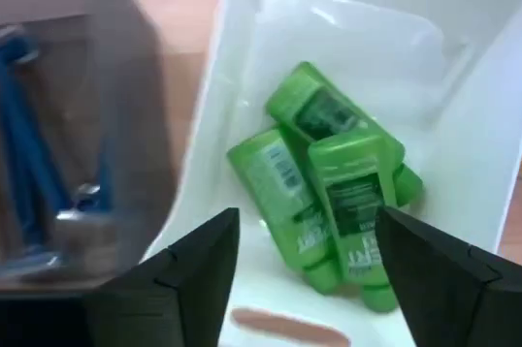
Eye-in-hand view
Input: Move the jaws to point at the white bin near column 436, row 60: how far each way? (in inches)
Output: Right: 3.2 in, up: 2.0 in
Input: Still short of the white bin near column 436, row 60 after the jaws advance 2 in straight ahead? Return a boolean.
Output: True
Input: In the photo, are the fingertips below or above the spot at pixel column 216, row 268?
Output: Above
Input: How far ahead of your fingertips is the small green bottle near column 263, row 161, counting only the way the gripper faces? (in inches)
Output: Roughly 2.6 in
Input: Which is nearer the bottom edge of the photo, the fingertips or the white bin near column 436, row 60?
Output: The fingertips
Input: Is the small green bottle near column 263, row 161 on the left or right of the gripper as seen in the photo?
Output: Left
